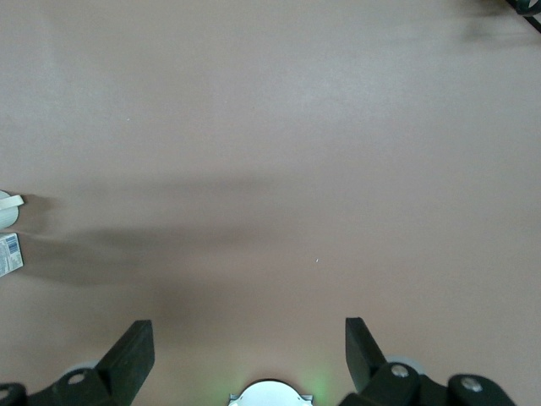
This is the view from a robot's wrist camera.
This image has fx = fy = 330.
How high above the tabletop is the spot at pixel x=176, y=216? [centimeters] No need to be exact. Its height is 0 cm.
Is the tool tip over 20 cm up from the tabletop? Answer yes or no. Yes
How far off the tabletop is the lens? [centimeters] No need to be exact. The camera is at 61 cm.
